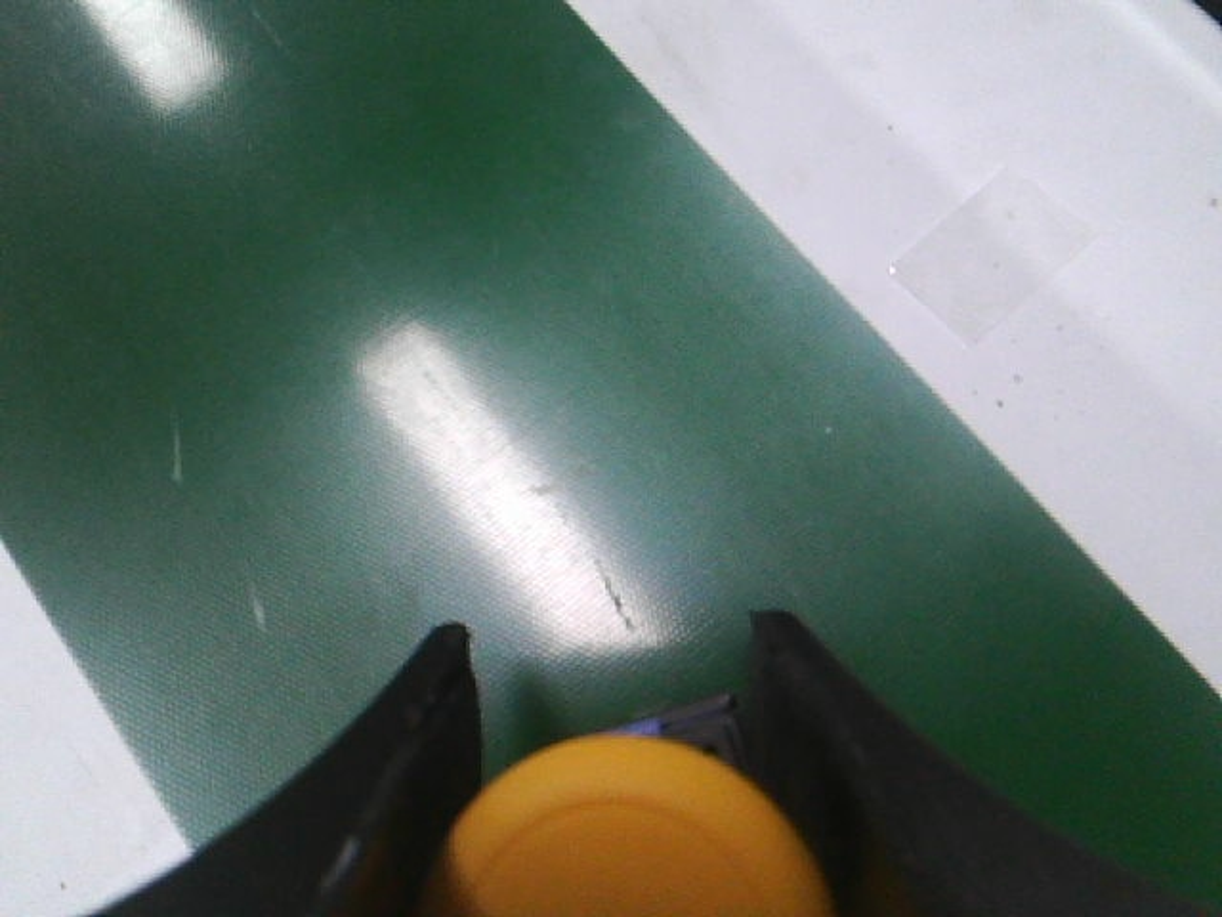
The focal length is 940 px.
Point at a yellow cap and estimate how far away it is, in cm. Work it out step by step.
Position in the image: (621, 826)
Endpoints: (455, 826), (789, 826)
Apparent span = 789 - 455 = 334 px
Physical span: about 3.1 cm
Distance from the camera = focal length * physical span / apparent span = 940 * 3.1 / 334 = 8.7 cm
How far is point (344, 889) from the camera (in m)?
0.06
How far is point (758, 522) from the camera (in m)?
0.17
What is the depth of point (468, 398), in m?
0.17
